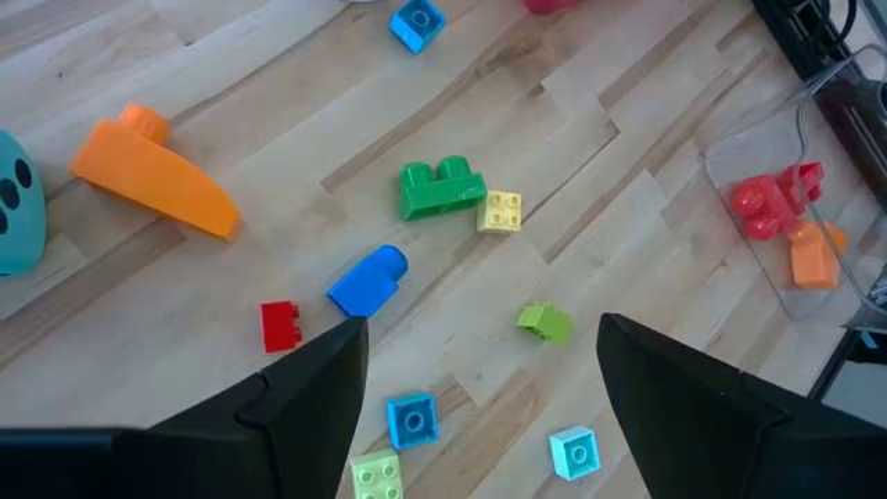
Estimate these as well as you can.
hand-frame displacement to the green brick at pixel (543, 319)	right by 6.6 cm, down by 11.6 cm and forward by 22.3 cm
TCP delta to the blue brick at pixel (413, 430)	left by 3.5 cm, down by 17.4 cm and forward by 16.3 cm
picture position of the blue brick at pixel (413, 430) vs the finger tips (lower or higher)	lower
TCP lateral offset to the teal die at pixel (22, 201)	left by 25.3 cm
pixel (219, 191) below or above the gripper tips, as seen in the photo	above
